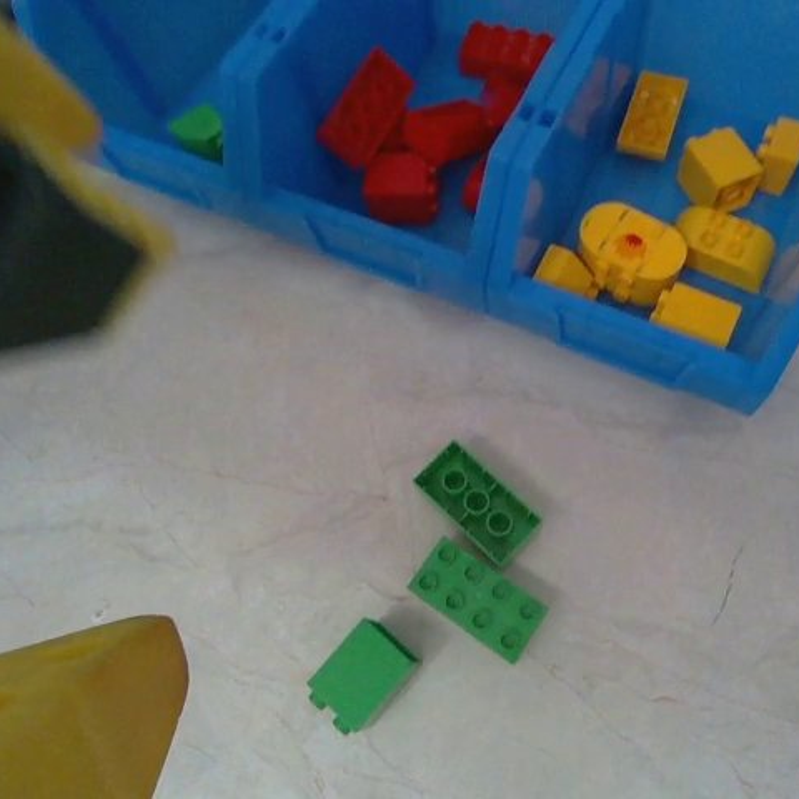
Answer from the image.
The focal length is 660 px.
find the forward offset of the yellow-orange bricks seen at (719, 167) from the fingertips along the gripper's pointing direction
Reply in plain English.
About 34.7 cm.
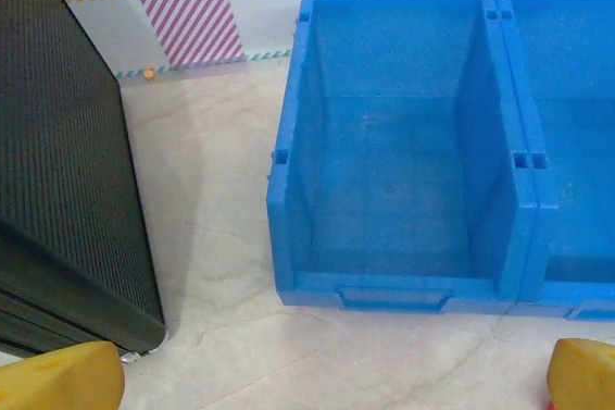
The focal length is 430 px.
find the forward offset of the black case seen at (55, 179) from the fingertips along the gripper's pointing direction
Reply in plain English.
About 14.0 cm.
